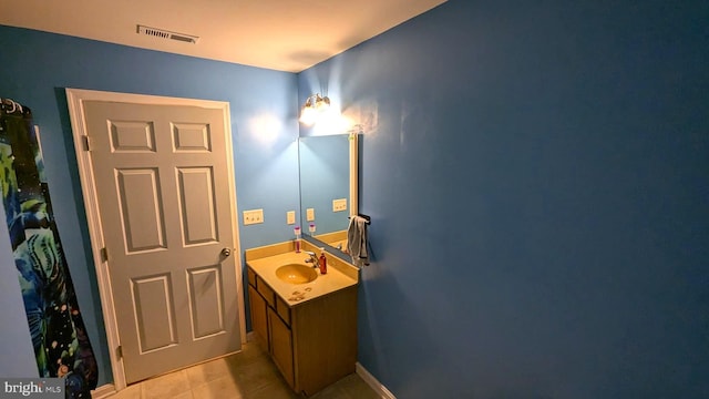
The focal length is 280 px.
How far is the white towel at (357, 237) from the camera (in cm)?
195.3
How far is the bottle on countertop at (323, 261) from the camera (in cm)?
221.3
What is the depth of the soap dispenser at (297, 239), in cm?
267.6
